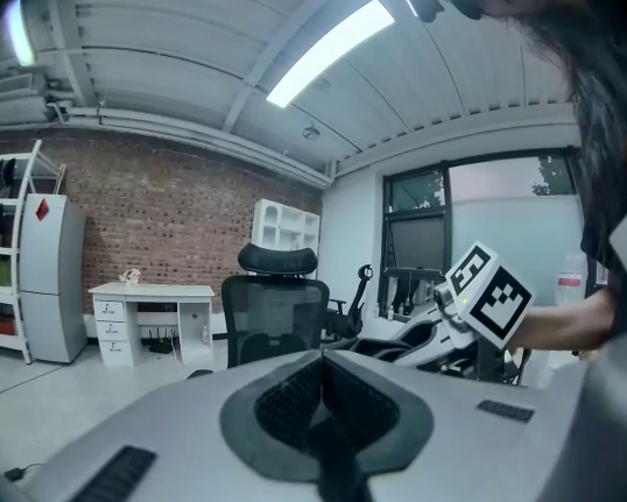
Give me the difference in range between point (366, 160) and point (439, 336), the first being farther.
The offset in depth of point (366, 160) relative to point (439, 336) is 2.23 m.
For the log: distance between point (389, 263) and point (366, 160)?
The distance from point (389, 263) to point (366, 160) is 1.56 m.
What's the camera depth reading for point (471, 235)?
Relative to the camera, point (471, 235) sits at a depth of 1.61 m.
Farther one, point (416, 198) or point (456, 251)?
Depth comparison of point (416, 198) and point (456, 251): the farther is point (416, 198).
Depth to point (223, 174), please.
Point (223, 174) sits 2.12 m from the camera.
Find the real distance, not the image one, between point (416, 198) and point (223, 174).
distance from point (416, 198) to point (223, 174) is roughly 2.63 m
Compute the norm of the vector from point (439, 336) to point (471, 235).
As the crow flies, point (439, 336) to point (471, 235) is 2.23 m.
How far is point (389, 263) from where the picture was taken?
The camera sees point (389, 263) at a depth of 2.43 m.
